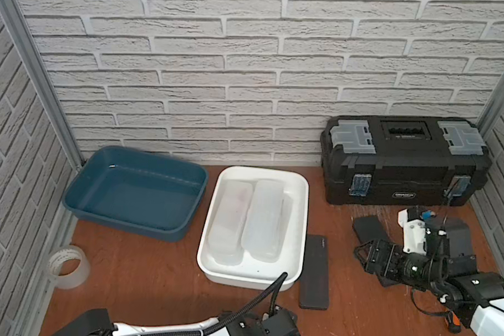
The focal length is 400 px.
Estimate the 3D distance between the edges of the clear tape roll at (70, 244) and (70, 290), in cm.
11.0
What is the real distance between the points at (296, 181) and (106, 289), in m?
0.56
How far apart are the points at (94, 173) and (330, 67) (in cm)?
72.0
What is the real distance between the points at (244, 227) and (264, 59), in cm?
42.4
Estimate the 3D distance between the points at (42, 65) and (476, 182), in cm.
114.1
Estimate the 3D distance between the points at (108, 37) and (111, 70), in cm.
8.7
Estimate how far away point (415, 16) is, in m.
0.93
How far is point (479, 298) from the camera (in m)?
0.56
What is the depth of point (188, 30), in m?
0.95
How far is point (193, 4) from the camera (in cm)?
90.3
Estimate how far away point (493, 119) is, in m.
1.10
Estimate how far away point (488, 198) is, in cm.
114.8
